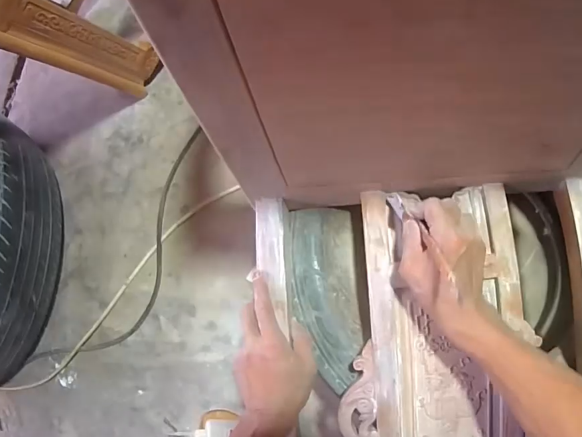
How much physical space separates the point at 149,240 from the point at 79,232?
16.8 centimetres

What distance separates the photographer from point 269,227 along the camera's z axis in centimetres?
48.0

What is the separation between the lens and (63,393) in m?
0.660

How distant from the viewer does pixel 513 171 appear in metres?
0.433

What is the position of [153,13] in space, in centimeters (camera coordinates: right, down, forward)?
(-9.0, -12.8, 22.8)

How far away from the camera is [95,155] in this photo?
2.591 ft

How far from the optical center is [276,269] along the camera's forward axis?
0.469 meters

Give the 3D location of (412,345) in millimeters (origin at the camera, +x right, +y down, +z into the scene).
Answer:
(130, 139, 422)

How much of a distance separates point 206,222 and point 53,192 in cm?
32.6

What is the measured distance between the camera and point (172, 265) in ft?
2.303

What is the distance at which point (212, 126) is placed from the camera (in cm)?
34.7

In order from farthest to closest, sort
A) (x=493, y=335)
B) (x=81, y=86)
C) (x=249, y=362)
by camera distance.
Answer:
(x=81, y=86) > (x=249, y=362) > (x=493, y=335)

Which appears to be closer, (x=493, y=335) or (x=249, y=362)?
(x=493, y=335)

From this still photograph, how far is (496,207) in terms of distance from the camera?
43.9 cm

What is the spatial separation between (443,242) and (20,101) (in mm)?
1052

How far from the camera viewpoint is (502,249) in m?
0.422

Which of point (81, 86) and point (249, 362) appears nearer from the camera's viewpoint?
point (249, 362)

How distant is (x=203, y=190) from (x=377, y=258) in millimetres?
398

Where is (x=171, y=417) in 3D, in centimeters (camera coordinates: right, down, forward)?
(-21.1, 33.6, 62.6)

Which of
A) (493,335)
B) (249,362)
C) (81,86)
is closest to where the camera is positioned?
(493,335)

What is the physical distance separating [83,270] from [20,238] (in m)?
0.155

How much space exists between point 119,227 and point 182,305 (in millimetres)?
198
